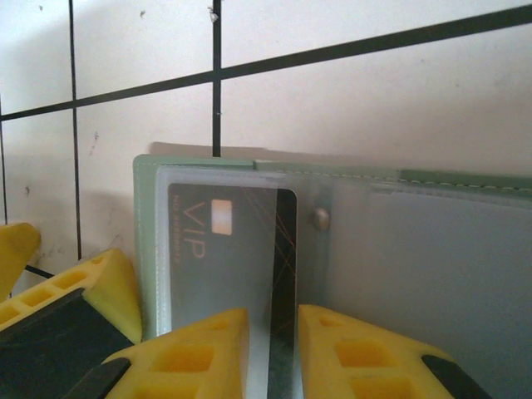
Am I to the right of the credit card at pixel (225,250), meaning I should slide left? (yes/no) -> yes
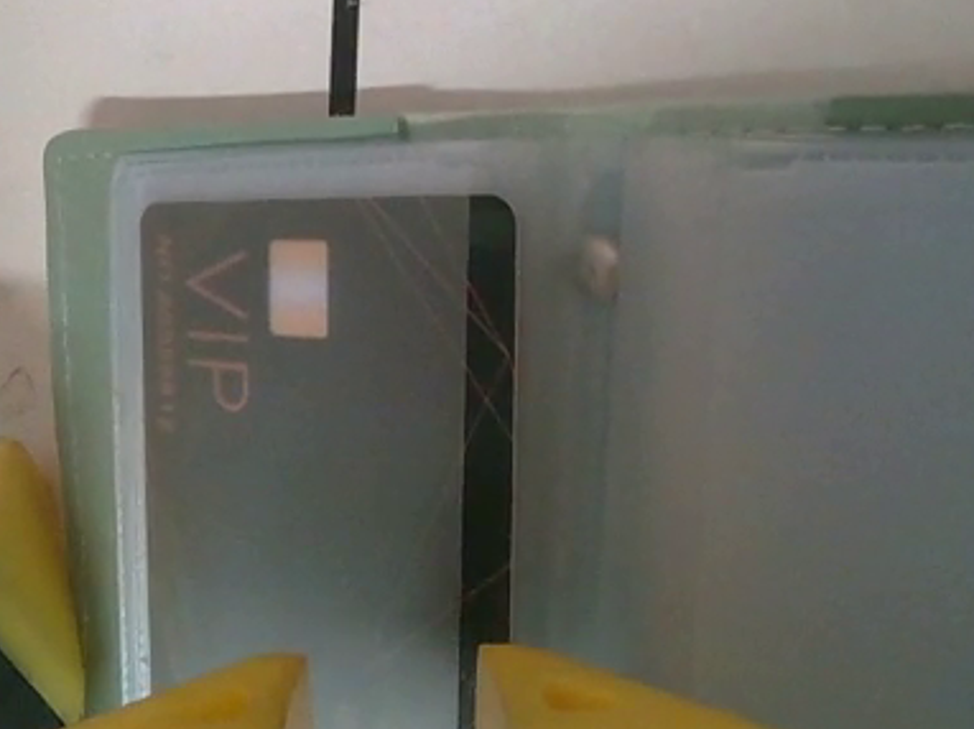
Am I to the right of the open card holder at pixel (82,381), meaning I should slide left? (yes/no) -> yes
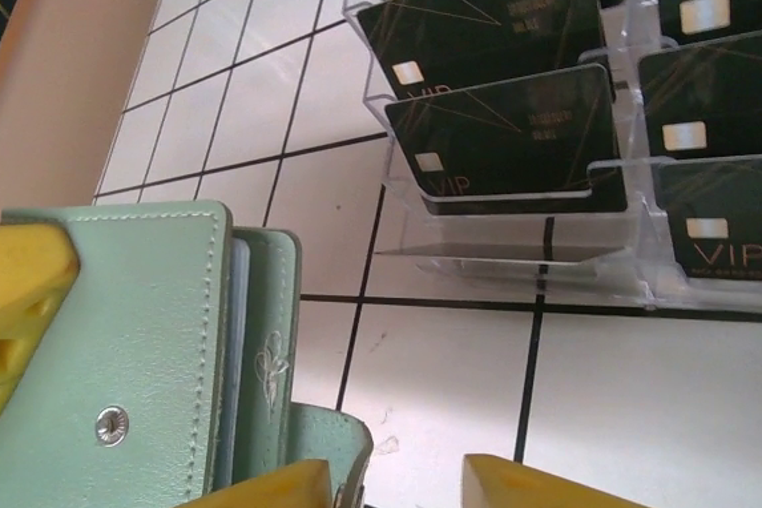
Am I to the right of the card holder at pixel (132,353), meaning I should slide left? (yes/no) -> yes
